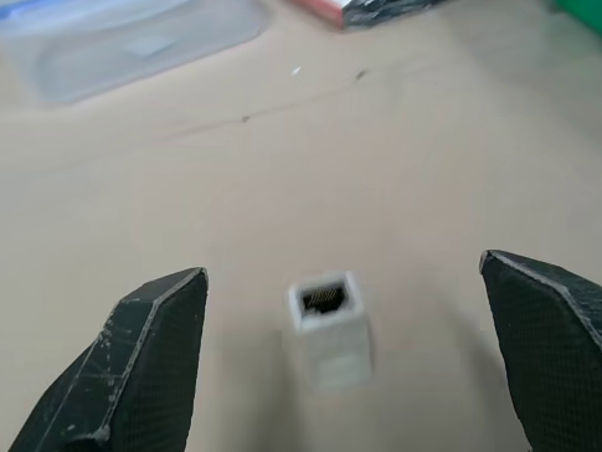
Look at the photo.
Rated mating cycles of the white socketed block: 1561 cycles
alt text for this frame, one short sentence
Two dark gripper fingers on either side of a small socketed connector on a pale surface.

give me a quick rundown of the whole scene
A gripper's two dark textured fingers are open around a small white block with a socket in its top, standing on a pale beige surface. Behind it are a few specks and a faint line on the surface. At the far edge there's a clear plastic container with a blue edge, part of a red and dark item, and a bit of something green.

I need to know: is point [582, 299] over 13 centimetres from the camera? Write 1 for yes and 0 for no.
0

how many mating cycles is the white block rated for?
1561 cycles

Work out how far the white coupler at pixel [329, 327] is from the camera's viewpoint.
12.0 centimetres.

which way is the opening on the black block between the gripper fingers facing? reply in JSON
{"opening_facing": "up", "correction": "the block between the fingers is white, not black"}

